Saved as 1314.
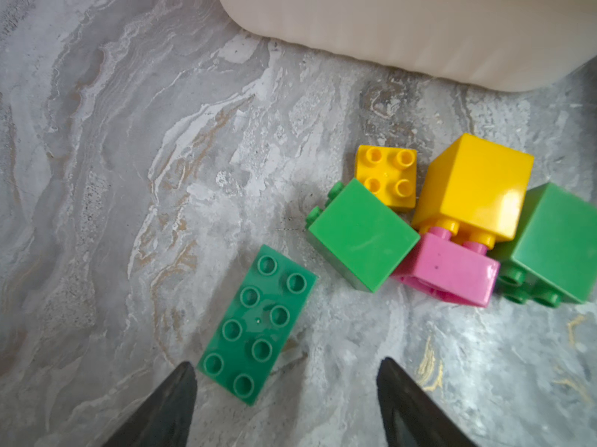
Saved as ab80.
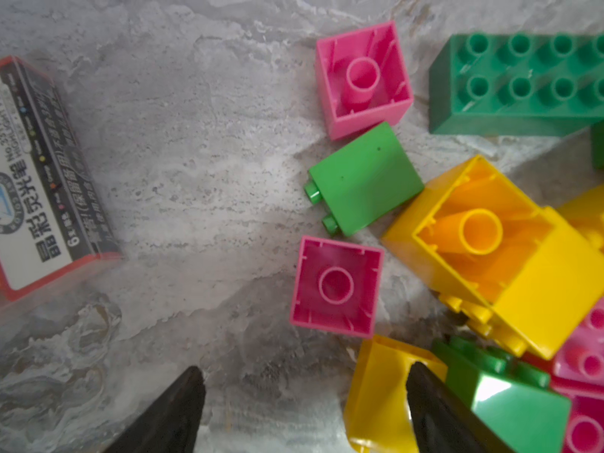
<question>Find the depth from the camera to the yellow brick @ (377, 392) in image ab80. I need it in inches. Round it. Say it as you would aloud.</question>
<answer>Four inches.</answer>
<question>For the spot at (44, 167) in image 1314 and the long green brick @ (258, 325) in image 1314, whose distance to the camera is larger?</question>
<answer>The spot at (44, 167) in image 1314.</answer>
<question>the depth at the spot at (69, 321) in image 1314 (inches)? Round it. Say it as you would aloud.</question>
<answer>Five inches.</answer>
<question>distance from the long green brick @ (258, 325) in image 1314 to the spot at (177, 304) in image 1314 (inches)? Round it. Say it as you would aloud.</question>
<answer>Two inches.</answer>
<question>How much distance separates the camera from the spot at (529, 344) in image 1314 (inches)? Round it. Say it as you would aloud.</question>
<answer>Five inches.</answer>
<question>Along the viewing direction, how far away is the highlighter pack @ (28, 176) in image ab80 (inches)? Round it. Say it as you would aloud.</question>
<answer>Four inches.</answer>
